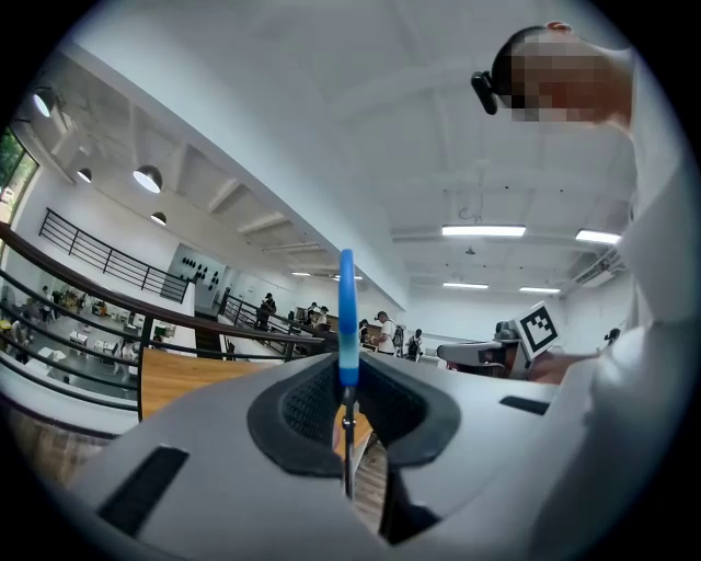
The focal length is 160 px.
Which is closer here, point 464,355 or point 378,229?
point 464,355

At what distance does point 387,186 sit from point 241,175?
2.56 m

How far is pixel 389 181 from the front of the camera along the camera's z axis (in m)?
2.78

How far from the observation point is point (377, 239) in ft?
11.27

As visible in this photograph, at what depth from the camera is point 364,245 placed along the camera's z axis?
9.719 ft

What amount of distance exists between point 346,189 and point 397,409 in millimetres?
2724

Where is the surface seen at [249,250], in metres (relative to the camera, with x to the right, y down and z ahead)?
(-4.017, -1.012, 6.043)

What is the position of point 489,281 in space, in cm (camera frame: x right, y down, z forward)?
(470.5, 19.0, 457.1)

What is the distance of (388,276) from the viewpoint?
13.531 feet

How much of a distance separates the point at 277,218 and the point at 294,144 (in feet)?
10.79

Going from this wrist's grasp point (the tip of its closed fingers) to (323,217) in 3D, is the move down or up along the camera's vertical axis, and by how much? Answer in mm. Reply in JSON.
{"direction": "up", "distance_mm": 775}

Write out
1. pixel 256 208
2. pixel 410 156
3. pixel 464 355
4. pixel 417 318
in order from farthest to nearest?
pixel 417 318, pixel 256 208, pixel 410 156, pixel 464 355

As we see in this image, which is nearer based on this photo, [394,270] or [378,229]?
[378,229]

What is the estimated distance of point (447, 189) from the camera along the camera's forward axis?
8.274ft

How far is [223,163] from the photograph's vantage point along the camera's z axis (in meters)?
1.00

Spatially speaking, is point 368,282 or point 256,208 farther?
point 256,208

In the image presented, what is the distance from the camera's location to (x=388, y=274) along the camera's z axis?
4120 millimetres

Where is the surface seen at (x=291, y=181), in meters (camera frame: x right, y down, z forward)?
(-0.583, -0.966, 1.512)

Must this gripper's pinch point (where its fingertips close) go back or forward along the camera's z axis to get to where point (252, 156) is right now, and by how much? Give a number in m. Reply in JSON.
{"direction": "forward", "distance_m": 0.991}

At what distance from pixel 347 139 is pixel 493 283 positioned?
6.02 metres

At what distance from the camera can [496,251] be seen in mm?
3542

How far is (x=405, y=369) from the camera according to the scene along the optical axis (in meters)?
0.08

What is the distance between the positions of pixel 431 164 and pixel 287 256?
19.832 ft

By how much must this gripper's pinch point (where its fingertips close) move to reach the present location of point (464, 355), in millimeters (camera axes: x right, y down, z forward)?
(168, 69, 96)

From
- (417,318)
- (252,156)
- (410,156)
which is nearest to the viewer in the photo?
(252,156)

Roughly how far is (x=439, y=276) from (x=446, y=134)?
475.6 centimetres

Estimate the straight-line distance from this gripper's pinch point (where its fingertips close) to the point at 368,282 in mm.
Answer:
3373
